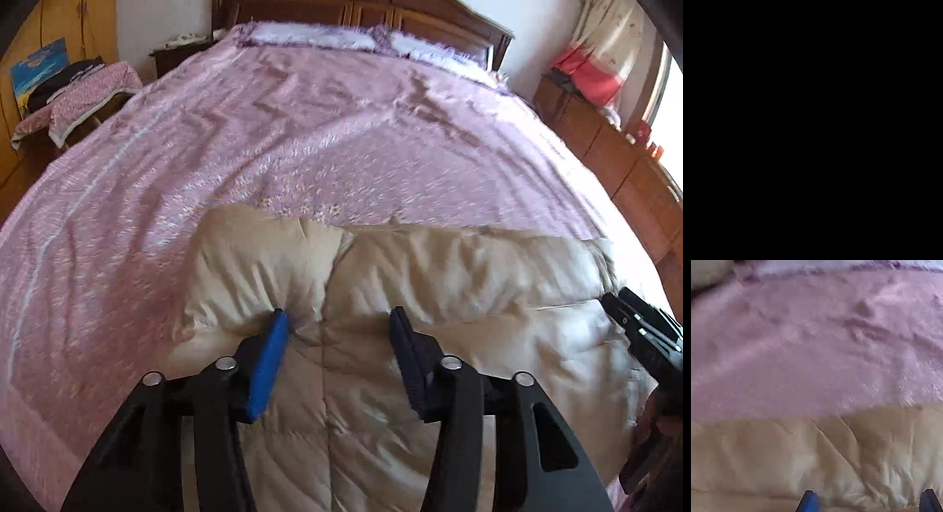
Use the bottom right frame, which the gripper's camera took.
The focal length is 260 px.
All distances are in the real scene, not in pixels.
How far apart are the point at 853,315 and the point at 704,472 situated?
49.7 cm

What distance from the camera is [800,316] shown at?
628mm

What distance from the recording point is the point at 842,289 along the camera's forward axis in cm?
82.1

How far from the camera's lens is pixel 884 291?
0.720m

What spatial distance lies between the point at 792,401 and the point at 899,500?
22.8 centimetres

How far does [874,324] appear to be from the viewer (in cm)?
49.7

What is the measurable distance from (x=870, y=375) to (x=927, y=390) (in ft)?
0.286

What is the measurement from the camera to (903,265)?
113.0 cm

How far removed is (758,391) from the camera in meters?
0.373

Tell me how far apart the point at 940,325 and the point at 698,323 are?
0.751 m

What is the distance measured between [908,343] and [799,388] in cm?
20.8

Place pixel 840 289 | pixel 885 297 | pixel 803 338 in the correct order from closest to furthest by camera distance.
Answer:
pixel 803 338
pixel 885 297
pixel 840 289

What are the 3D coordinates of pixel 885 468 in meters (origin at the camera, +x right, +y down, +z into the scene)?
(0.039, 0.047, 0.137)

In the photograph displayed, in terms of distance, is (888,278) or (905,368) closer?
(905,368)

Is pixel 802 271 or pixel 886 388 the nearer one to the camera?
pixel 886 388

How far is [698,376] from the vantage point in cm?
45.6

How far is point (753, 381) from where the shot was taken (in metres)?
0.400

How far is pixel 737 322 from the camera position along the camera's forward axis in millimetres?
700

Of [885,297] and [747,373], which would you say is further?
[885,297]

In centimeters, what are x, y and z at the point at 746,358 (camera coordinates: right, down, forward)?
(-13.4, -5.4, 47.1)

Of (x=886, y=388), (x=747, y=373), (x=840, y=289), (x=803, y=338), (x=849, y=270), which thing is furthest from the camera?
(x=849, y=270)

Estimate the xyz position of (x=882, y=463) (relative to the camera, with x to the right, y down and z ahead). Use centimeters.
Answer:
(3.7, 4.4, 13.9)

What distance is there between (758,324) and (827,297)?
0.788ft
